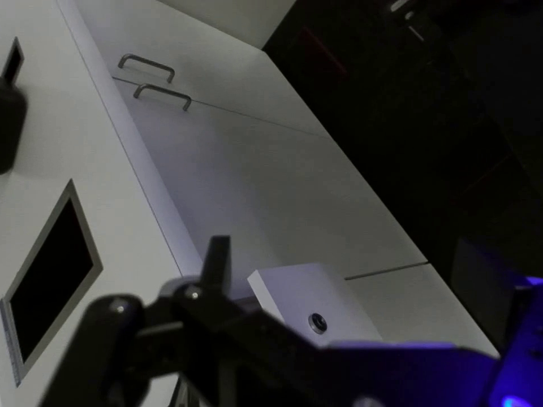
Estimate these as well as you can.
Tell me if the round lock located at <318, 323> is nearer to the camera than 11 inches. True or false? false
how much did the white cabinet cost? can't tell from the photo
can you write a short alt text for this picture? a tilted view from a gripper of white cabinets next to a dark floor, with a bit of blue light in the corner.
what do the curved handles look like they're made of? they seem to be made of metal.
